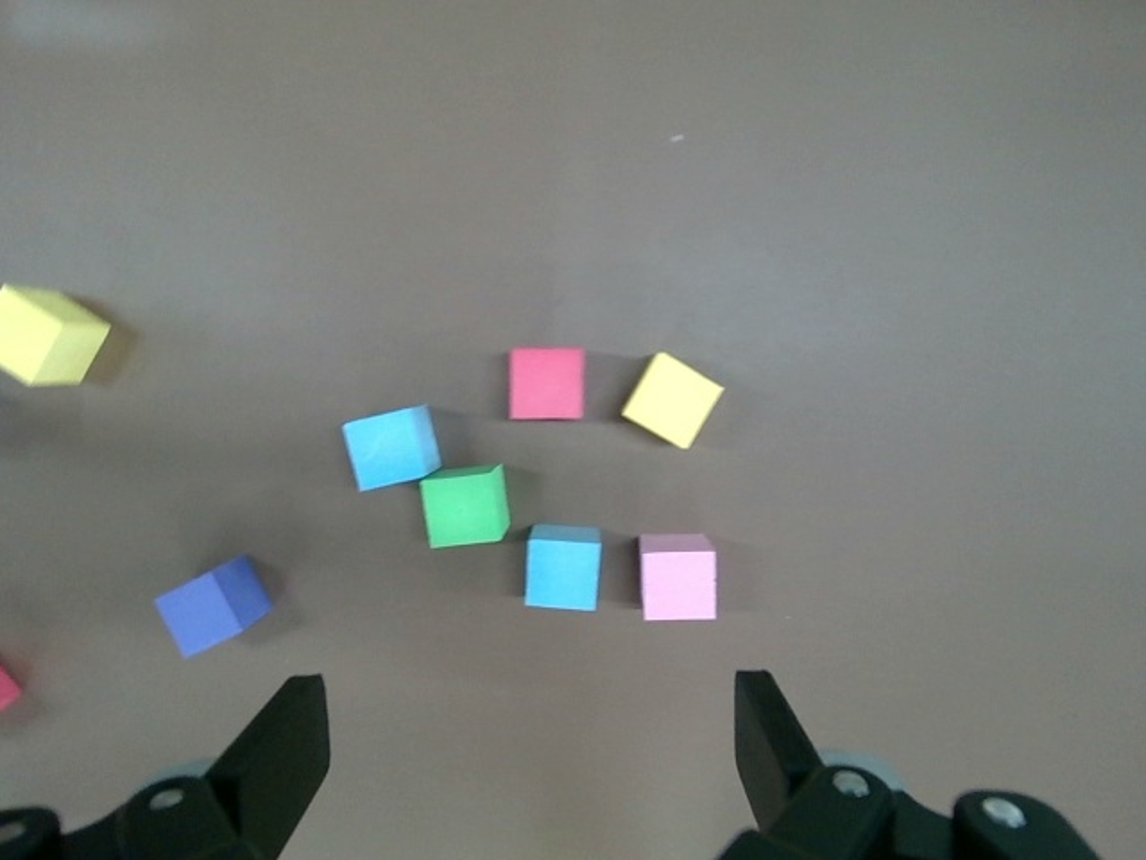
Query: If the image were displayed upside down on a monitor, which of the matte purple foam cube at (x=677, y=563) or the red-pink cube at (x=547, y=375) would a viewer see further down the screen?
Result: The red-pink cube.
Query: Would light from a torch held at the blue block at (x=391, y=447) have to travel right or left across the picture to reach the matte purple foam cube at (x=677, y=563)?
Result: Right.
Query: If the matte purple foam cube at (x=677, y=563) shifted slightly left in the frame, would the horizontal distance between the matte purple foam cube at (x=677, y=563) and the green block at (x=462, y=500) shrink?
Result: Yes.
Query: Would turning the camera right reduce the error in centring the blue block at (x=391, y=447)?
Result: No.
